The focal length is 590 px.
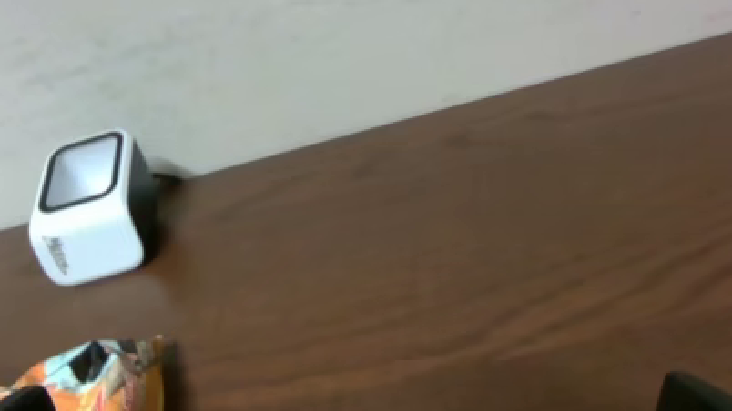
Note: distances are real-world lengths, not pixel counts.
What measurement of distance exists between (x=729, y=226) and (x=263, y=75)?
41.0cm

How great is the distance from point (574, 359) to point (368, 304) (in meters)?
0.129

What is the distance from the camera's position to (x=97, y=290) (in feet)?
1.556

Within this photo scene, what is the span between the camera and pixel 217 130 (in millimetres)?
599

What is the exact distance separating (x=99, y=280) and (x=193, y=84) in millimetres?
211

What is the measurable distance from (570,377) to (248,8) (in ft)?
1.394

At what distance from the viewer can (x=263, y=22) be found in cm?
55.2

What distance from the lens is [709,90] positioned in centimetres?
50.3

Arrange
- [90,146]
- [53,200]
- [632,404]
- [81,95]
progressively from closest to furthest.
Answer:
[632,404] → [53,200] → [90,146] → [81,95]

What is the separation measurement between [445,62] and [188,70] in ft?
0.820

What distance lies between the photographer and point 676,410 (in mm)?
89

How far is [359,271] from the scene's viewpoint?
1.329 feet

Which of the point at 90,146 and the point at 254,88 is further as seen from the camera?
the point at 254,88

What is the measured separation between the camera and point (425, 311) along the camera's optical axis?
35.5cm

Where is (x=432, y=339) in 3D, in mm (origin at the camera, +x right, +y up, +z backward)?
(37, -76, -335)

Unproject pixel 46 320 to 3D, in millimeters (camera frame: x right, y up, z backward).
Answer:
(-252, -91, -452)

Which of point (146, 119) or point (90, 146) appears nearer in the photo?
point (90, 146)

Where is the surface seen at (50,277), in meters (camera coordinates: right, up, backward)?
(-0.263, -0.060, -0.478)

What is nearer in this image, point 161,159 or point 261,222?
point 261,222

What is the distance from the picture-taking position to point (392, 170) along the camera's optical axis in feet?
1.718

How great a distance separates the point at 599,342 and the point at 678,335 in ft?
0.120

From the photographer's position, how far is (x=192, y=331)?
39.5cm

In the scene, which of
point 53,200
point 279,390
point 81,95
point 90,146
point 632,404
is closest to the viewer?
point 632,404
